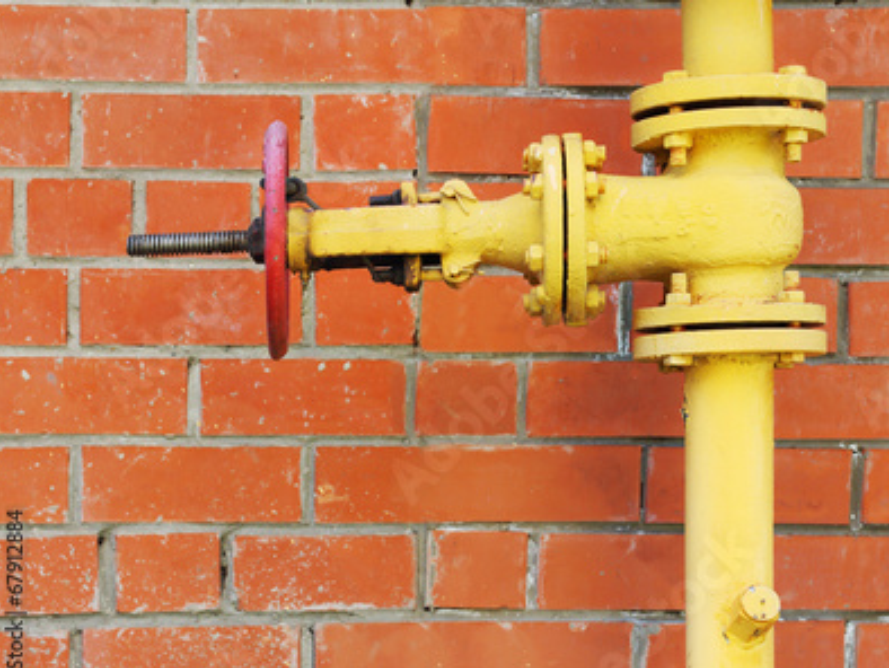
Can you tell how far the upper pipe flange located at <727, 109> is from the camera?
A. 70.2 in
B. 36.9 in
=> A. 70.2 in
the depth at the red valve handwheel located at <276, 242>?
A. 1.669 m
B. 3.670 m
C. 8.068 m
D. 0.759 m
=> A. 1.669 m
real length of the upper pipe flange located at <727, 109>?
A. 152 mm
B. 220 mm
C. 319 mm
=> B. 220 mm
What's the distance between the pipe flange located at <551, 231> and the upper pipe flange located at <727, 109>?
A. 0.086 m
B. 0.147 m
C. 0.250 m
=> C. 0.250 m
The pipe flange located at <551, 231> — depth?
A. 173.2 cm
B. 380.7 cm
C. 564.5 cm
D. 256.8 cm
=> A. 173.2 cm
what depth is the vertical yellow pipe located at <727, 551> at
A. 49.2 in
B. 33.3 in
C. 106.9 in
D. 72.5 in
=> D. 72.5 in
